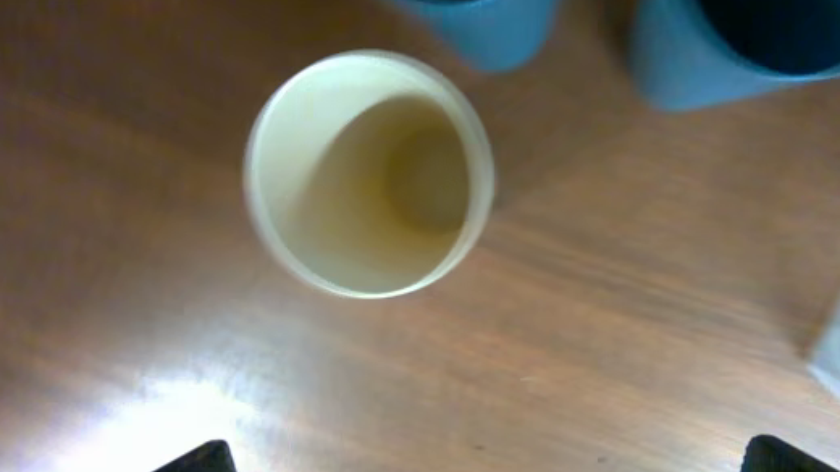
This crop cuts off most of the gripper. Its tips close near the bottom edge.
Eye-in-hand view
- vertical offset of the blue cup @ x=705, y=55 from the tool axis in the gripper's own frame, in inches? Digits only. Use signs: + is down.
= -2.4
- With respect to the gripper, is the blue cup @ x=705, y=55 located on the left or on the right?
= right
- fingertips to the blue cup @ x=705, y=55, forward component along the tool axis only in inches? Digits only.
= 5.4
